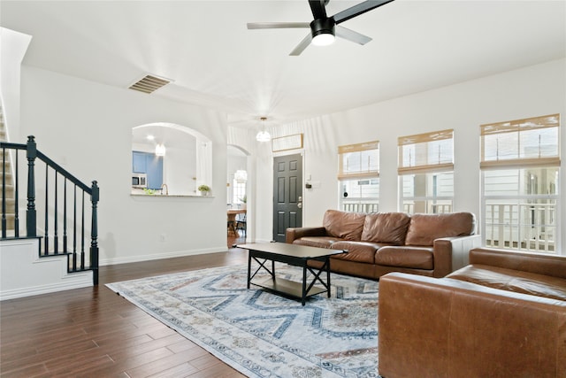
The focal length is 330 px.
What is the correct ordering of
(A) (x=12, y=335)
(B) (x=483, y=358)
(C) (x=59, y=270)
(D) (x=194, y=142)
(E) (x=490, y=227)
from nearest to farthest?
(B) (x=483, y=358) → (A) (x=12, y=335) → (C) (x=59, y=270) → (E) (x=490, y=227) → (D) (x=194, y=142)

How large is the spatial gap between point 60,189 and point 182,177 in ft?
20.8

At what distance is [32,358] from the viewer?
2070 mm

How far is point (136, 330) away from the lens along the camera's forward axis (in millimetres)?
2508

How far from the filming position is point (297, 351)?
7.03 feet

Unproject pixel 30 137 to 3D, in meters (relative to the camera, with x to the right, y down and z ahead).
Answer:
(-2.73, -0.55, 3.54)

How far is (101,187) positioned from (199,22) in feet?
10.2

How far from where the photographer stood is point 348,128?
6.16m

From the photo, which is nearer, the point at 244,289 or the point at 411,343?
the point at 411,343

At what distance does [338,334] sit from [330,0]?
2.74 m

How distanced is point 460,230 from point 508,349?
3052 mm

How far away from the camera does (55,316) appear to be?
2.82 meters

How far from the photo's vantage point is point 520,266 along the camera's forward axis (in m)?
2.77

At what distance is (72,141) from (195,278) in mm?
2765

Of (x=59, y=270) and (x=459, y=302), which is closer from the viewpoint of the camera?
(x=459, y=302)

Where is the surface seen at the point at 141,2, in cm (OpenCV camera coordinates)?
(-125, -166, 291)

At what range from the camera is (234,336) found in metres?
2.38

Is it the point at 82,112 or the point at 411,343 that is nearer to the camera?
the point at 411,343

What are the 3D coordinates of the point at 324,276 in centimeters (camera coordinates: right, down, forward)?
(54, 115, 430)

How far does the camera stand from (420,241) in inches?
169

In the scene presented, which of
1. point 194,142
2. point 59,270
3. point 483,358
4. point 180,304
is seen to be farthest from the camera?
point 194,142

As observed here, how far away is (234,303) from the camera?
3.15 metres

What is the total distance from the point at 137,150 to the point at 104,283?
24.1ft
